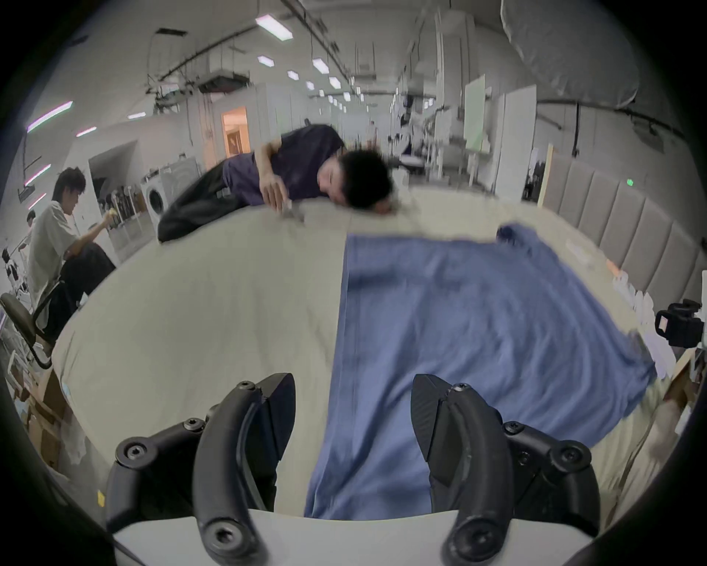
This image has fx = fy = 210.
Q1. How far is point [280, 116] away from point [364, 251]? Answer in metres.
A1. 7.42 m.

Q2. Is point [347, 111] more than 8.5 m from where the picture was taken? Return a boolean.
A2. False

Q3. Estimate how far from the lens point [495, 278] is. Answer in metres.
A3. 0.36 m.

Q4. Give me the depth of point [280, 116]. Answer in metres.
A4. 5.06 m.

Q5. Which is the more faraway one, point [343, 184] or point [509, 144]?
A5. Point [509, 144].

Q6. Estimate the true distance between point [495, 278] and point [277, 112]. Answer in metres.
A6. 7.68 m.

